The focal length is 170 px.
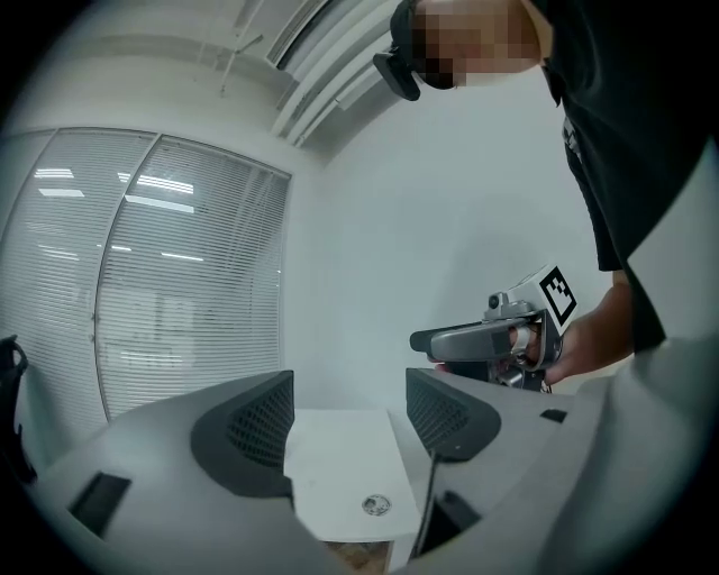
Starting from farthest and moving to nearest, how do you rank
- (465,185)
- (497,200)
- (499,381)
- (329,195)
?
(329,195) → (465,185) → (497,200) → (499,381)

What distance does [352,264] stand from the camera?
3.260 ft

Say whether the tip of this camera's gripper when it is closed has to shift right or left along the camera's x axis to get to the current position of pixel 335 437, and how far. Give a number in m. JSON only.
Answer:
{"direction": "left", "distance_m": 0.098}

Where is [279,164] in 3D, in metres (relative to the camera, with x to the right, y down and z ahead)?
(-0.649, -0.997, 1.126)

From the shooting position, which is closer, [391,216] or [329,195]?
[391,216]

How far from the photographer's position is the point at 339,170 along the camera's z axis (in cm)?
123.7

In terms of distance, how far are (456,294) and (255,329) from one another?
1.057 m

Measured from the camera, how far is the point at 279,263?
1.071 meters

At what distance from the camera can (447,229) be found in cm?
63.0

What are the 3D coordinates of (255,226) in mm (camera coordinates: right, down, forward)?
(-685, -402, 985)

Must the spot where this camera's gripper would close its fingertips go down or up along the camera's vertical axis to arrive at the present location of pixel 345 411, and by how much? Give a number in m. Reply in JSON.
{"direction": "down", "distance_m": 0.552}

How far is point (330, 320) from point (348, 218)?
0.682 metres

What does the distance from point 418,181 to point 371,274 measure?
538mm

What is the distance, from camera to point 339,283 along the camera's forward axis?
1053 millimetres

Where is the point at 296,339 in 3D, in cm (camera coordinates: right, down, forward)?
(-41.1, 34.4, 103.9)

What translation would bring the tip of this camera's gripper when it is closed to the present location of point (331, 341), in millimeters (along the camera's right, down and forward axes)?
(-182, 300, 938)

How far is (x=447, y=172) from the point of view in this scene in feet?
2.082

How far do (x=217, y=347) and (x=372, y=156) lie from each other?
1519 millimetres

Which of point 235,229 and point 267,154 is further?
point 267,154

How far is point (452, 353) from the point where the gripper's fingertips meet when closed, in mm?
83

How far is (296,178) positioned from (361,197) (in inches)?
25.95

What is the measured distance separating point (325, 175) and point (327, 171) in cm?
4.8

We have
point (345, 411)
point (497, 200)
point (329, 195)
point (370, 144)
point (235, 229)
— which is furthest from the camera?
point (329, 195)

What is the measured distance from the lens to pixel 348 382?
2.983 feet

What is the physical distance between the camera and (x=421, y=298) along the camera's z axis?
68.7 centimetres

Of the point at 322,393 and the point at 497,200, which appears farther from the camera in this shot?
the point at 322,393

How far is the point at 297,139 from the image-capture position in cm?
118.4
